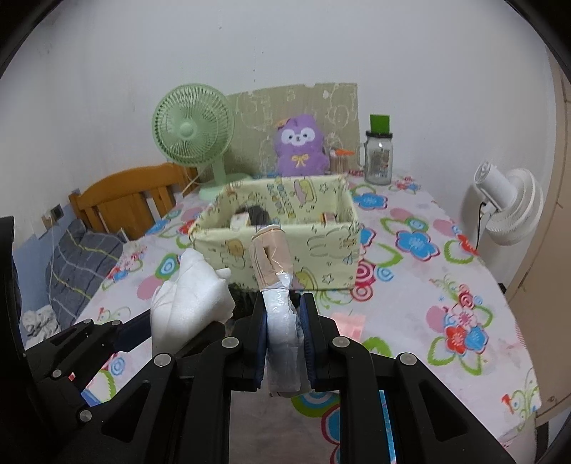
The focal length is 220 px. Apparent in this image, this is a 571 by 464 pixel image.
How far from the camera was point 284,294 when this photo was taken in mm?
105

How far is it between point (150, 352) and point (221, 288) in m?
0.196

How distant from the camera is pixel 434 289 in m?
0.242

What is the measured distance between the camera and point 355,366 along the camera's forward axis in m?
0.063

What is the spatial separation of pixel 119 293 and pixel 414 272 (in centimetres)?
48.7

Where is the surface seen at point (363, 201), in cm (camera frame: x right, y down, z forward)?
(17.8, -9.7, 46.4)

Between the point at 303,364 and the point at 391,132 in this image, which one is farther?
the point at 391,132

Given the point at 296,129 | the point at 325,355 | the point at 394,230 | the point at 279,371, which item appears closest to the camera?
the point at 325,355

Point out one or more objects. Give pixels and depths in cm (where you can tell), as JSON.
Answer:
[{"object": "white cloth", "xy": [188, 296], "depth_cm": 11.6}, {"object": "pale yellow fabric box", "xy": [315, 253], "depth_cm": 23.7}, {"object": "white fan", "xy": [506, 207]}]

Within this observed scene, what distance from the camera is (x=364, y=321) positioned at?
228 millimetres

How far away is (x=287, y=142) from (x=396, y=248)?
1.310 feet

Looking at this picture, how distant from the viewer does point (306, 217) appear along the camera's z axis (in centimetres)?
37.1

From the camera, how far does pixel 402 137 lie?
56.5cm

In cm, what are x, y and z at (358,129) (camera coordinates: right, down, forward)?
(22.9, -35.2, 57.9)

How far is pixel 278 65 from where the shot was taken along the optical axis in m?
0.491

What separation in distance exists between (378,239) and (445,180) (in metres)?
0.546

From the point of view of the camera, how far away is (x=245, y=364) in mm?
71

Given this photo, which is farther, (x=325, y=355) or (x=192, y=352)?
(x=192, y=352)
